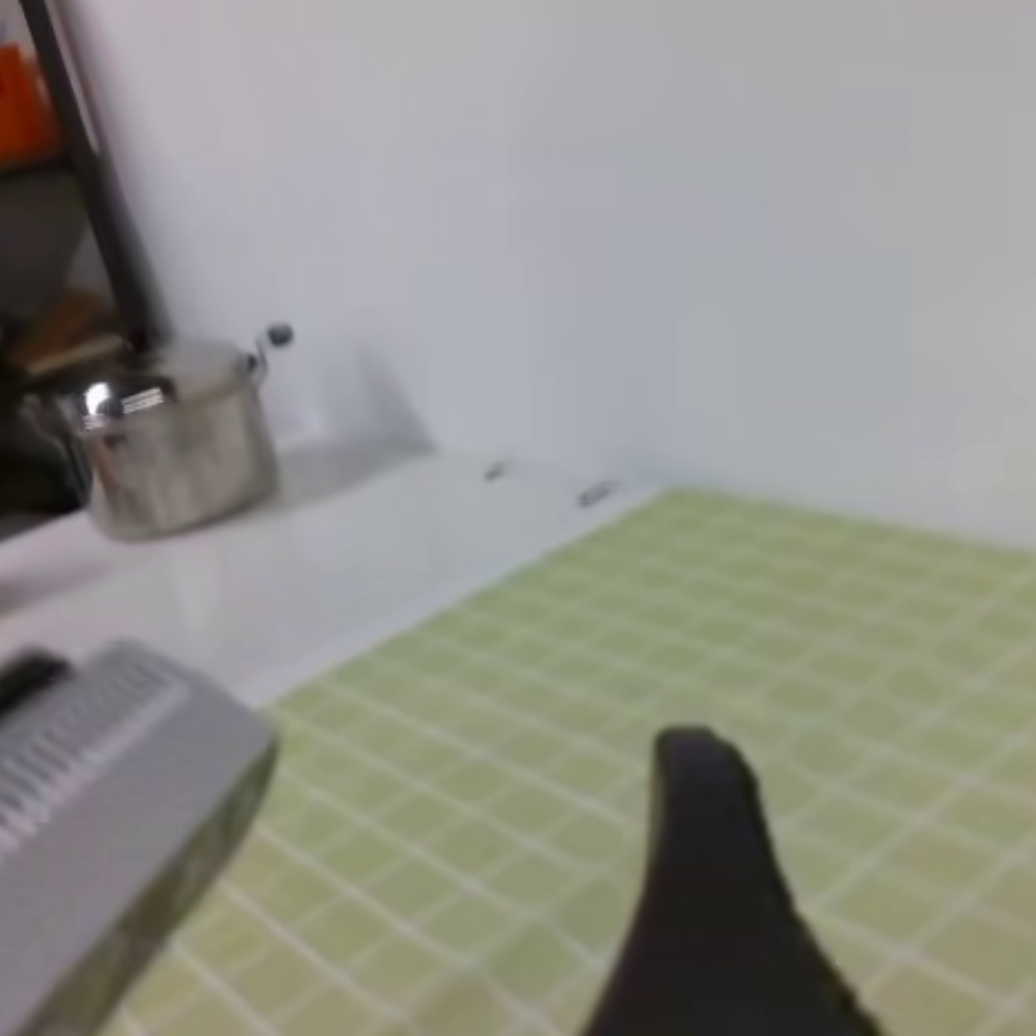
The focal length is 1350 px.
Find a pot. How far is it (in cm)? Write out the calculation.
Pixel: (165, 425)
Edges: (72, 466), (262, 412)
Apparent span = sqrt((262 - 72)^2 + (466 - 412)^2) = 198 px
True span ≈ 18.8 cm
Distance from the camera = focal length * true span / apparent span = 1350 * 18.8 / 198 = 128.2 cm
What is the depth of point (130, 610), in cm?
111.4
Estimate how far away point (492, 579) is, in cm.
98.5
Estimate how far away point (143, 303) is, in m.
1.811
